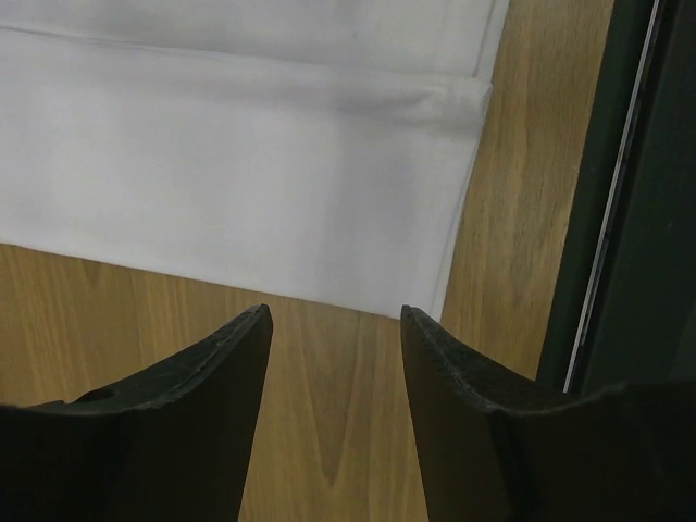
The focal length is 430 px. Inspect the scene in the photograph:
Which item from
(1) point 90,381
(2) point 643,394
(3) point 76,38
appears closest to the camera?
(2) point 643,394

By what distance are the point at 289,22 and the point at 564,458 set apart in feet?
0.641

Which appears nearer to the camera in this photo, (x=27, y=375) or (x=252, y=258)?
(x=252, y=258)

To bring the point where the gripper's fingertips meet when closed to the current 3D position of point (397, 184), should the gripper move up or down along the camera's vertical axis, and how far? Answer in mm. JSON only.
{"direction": "up", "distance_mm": 55}

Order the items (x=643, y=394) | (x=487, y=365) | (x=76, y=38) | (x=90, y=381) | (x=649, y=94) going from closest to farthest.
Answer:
(x=643, y=394)
(x=487, y=365)
(x=649, y=94)
(x=76, y=38)
(x=90, y=381)

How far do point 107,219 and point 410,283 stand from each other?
0.535 ft

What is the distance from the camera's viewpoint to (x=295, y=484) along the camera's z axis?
10.23 inches

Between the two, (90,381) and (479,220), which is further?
(90,381)

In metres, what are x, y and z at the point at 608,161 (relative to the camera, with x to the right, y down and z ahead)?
(0.112, -0.046, 0.184)

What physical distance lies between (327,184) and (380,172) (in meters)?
0.025

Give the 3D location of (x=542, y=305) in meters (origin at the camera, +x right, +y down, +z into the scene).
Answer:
(0.093, 0.018, 0.205)

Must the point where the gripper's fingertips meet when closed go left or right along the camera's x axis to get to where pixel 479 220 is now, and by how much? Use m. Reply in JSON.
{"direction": "right", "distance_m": 0.065}

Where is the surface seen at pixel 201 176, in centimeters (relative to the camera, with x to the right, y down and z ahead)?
(-7.4, -4.5, 21.0)

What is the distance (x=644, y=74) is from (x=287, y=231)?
0.553ft

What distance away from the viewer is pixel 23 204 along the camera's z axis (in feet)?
0.750

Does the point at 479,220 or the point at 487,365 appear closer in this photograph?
the point at 487,365

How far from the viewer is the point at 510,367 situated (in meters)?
0.217

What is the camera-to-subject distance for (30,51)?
20.3cm

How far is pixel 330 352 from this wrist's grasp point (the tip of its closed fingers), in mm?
85

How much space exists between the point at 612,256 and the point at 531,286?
3.9 centimetres

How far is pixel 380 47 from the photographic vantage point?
0.181 meters

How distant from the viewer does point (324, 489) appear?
0.258 metres

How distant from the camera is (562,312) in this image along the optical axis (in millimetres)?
208

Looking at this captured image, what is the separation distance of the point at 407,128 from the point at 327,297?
9.1 cm

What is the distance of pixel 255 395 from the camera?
4.79 inches

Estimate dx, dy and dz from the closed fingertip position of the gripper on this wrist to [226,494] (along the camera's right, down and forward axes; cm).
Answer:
(-2.2, 3.5, -5.5)

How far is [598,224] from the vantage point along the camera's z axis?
19.3cm
